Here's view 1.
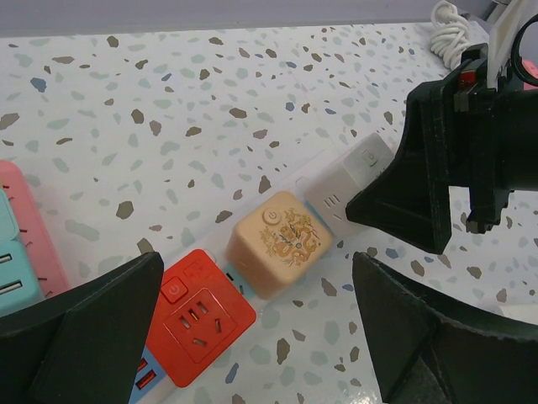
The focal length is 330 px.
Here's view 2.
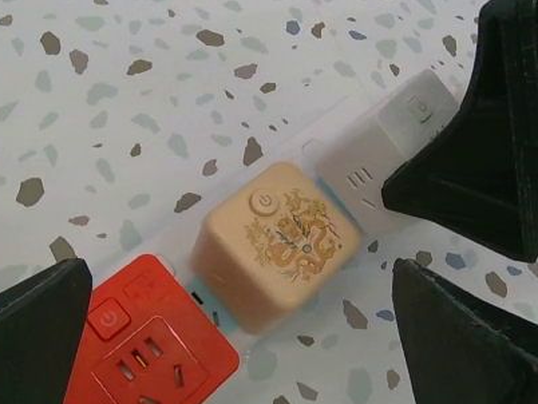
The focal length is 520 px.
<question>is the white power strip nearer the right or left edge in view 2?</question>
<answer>right</answer>
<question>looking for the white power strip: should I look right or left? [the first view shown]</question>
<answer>right</answer>
